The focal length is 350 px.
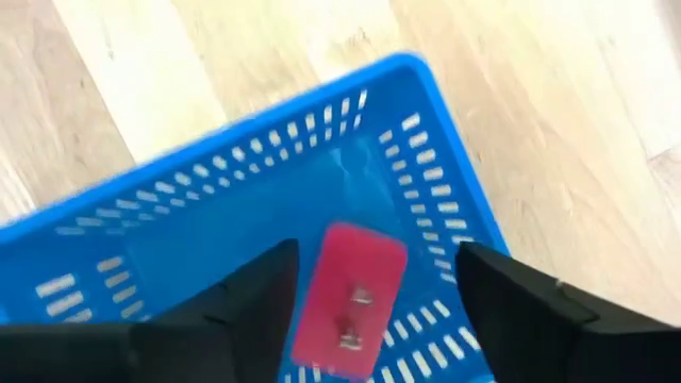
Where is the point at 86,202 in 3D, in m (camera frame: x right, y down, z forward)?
(-0.074, 0.003, 0.098)

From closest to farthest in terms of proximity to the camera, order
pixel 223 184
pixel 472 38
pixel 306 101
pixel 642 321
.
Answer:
1. pixel 642 321
2. pixel 306 101
3. pixel 223 184
4. pixel 472 38

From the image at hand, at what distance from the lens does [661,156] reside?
0.179m

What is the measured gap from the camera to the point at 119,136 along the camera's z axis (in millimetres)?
156

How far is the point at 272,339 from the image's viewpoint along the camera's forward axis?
0.264 feet

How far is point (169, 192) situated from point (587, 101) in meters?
0.201

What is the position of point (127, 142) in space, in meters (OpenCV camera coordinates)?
(-0.099, -0.024, 0.156)

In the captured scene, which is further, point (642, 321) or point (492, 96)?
point (492, 96)

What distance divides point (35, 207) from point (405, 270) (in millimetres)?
171

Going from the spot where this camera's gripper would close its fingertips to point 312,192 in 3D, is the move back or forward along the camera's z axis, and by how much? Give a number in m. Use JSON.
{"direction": "forward", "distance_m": 0.052}

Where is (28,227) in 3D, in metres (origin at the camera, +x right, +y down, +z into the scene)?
(-0.090, 0.010, 0.097)

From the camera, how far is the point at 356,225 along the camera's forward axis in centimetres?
16.4

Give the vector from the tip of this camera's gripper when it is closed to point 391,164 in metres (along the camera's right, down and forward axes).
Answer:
(0.012, -0.032, 0.047)

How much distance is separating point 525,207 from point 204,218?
0.157 m

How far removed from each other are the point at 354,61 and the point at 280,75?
3.6 centimetres

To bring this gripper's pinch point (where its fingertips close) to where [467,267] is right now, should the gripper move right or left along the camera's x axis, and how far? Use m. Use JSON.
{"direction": "right", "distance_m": 0.024}

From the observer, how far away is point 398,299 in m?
0.164

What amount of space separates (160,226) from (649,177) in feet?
0.813

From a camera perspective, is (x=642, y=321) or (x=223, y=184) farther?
(x=223, y=184)

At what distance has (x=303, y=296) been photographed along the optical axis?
162 mm

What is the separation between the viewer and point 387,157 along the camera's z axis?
0.156 meters

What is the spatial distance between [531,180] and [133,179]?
0.174m

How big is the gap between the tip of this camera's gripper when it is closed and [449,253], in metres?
0.044

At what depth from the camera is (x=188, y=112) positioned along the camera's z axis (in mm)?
159

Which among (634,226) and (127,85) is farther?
(634,226)

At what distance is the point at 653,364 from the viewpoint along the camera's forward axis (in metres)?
0.044

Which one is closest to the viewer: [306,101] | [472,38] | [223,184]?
[306,101]
